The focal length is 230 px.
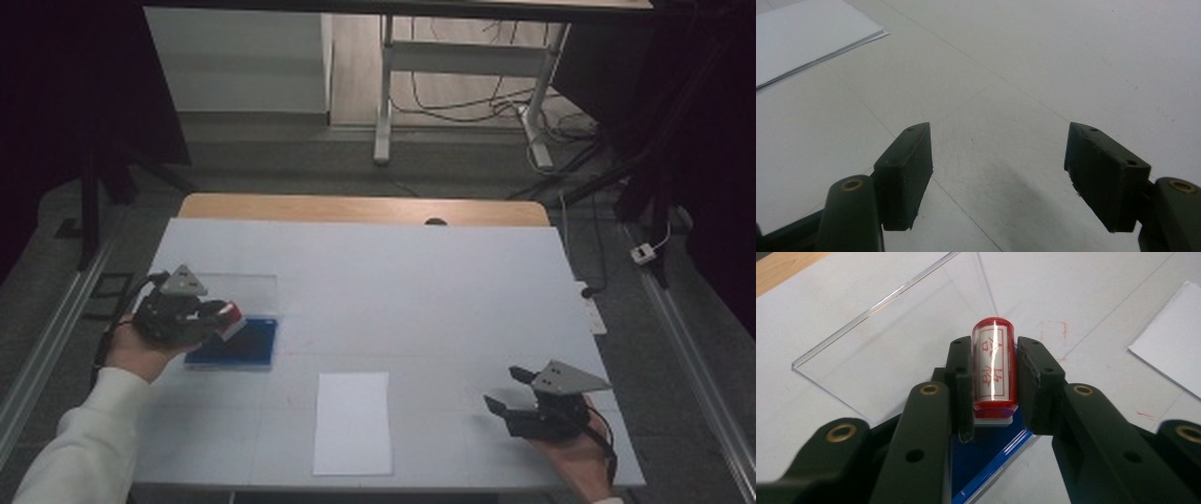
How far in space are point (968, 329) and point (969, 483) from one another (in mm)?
143

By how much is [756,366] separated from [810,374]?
6.1 centimetres

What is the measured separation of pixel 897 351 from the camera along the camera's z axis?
0.749ft

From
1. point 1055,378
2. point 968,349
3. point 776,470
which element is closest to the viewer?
point 1055,378

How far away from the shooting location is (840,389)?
0.217m

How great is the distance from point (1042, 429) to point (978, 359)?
0.043m

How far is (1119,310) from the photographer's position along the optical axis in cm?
22.9

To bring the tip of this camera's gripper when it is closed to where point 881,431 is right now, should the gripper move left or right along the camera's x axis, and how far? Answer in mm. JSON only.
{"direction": "left", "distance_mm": 36}

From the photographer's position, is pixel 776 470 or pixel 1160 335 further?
pixel 1160 335

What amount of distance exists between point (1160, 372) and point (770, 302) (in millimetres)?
412

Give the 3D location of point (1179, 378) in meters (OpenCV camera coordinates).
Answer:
(0.176, 0.000, 0.198)

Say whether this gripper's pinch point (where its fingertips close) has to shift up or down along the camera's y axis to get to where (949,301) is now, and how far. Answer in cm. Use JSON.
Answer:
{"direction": "up", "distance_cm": 7.8}

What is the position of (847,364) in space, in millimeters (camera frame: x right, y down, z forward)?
(-130, -13, 226)

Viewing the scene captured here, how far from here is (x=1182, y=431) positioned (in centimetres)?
6.3

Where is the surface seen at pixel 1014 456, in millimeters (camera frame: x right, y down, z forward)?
(30, 64, 187)

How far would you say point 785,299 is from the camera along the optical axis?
0.852 ft

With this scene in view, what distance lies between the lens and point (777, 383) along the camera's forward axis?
22.2 cm

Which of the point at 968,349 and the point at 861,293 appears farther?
the point at 861,293

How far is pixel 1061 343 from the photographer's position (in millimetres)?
221

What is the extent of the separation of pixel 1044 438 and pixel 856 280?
0.267 meters

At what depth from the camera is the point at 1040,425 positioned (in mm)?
90

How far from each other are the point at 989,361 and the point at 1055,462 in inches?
4.80

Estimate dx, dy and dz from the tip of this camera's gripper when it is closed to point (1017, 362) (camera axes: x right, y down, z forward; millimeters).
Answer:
(14, -3, 2)

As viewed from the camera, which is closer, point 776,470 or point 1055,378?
point 1055,378

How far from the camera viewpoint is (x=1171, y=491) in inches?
1.80

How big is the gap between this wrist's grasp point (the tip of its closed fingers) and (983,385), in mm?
9

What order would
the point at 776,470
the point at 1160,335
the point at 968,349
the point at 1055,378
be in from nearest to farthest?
the point at 1055,378 → the point at 968,349 → the point at 776,470 → the point at 1160,335
